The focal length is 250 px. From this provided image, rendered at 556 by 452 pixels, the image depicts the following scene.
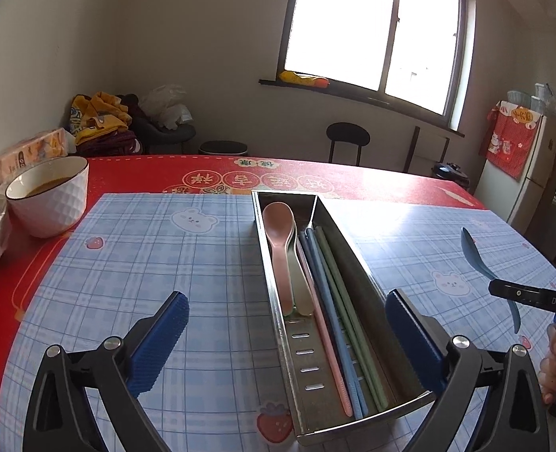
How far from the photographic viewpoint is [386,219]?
387 mm

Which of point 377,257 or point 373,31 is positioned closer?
point 377,257

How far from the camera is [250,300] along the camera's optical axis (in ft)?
0.704

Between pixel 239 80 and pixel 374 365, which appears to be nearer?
pixel 374 365

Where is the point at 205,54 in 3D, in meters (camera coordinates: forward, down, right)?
(0.940, -0.832, -0.361)

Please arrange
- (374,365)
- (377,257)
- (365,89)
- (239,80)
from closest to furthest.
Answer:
(374,365) → (377,257) → (239,80) → (365,89)

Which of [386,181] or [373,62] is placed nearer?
[386,181]

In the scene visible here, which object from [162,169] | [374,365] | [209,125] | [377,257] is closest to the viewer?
[374,365]

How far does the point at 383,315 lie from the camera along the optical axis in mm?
174

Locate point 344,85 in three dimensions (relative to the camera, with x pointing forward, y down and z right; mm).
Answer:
(1242, -835, 390)

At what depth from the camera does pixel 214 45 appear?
925 mm

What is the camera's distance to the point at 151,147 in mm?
881

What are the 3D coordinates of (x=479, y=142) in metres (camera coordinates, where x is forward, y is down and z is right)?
(1.431, -0.691, 1.672)

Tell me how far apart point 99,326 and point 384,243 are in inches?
13.83

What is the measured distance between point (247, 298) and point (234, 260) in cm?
5.3

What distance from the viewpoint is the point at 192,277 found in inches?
8.91

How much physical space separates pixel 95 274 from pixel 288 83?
1.195m

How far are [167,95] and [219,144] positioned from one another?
35.8cm

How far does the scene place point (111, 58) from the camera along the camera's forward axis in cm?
75.5

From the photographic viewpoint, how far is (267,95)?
3.644 ft

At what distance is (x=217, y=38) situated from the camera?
0.908m

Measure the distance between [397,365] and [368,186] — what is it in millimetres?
426

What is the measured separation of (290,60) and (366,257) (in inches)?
50.31
